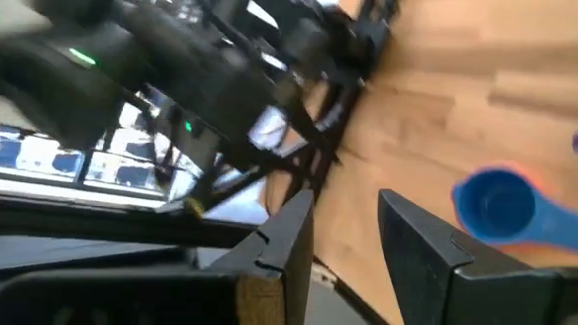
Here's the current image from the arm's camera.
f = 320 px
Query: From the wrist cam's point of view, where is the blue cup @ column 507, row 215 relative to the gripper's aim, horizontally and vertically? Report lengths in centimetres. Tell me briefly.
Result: Shift 18.9 centimeters right and 13.1 centimeters down.
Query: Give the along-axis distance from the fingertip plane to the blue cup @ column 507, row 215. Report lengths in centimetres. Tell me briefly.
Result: Estimated 19.7 centimeters.
